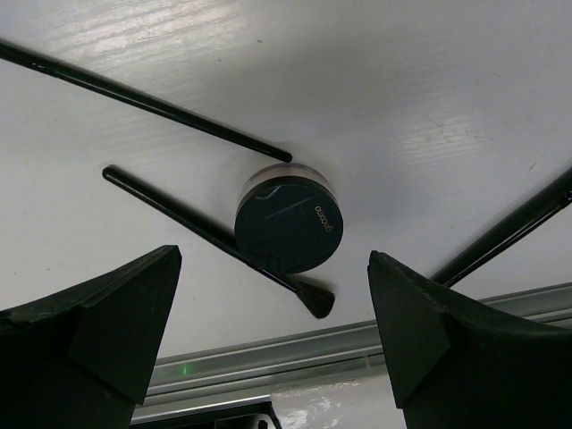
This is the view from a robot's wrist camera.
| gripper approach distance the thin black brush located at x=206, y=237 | 1.9 inches |
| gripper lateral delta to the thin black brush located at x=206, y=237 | 1.8 inches to the left |
